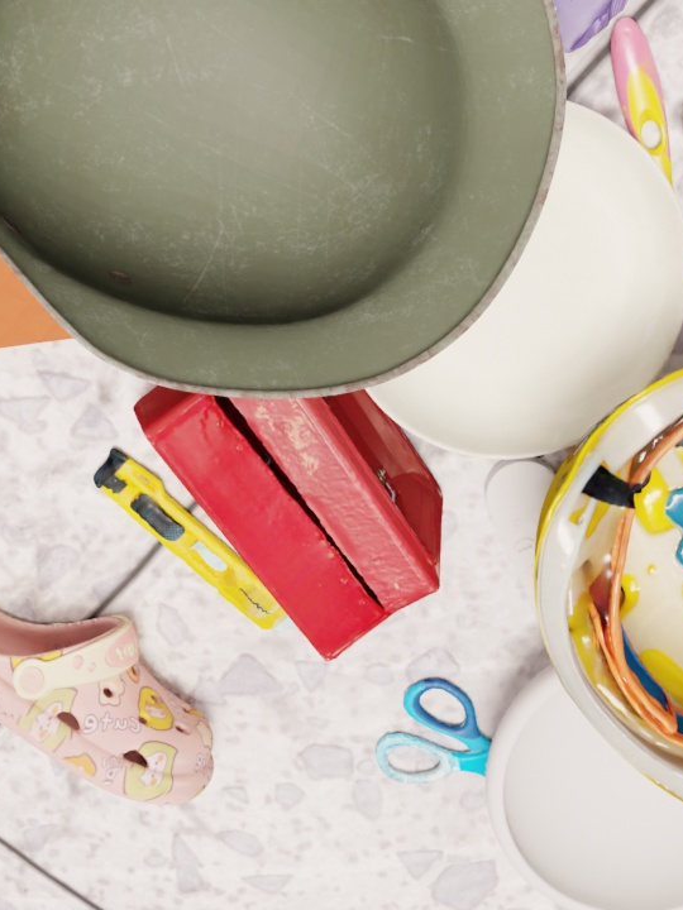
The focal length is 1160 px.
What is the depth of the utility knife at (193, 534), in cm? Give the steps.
Opposite edges: (104, 460), (283, 618)
Actual size parallel to the image plane ~ 14.2 cm
Size in pixels = sqrt((283 - 104)**2 + (618 - 460)**2) = 239 px
Depth = focal length * actual size / size in pixels = 1160 * 14.2 / 239 = 68.9 cm
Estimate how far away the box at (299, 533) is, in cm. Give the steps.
Opposite edges: (154, 387), (356, 641)
Actual size parallel to the image plane ~ 17.0 cm
Size in pixels = sqrt((356 - 154)**2 + (641 - 387)**2) = 325 px
Depth = focal length * actual size / size in pixels = 1160 * 17.0 / 325 = 60.7 cm
